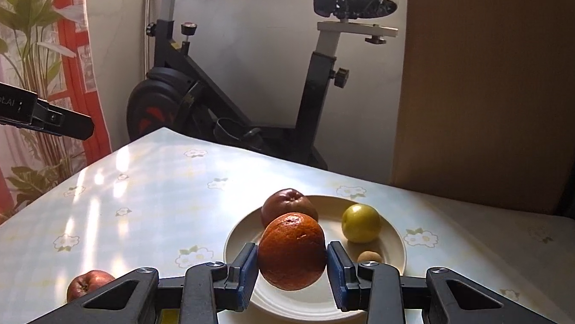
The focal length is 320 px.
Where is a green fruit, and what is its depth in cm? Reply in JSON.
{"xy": [360, 224], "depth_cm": 35.0}
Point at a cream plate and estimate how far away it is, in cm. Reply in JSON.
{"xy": [313, 303], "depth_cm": 29.6}
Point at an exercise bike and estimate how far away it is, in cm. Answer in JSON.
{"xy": [178, 97], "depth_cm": 102.1}
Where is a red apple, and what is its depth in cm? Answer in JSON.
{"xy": [93, 280], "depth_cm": 24.3}
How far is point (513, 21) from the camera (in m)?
0.320
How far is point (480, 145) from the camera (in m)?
0.425
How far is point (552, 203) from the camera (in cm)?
40.3
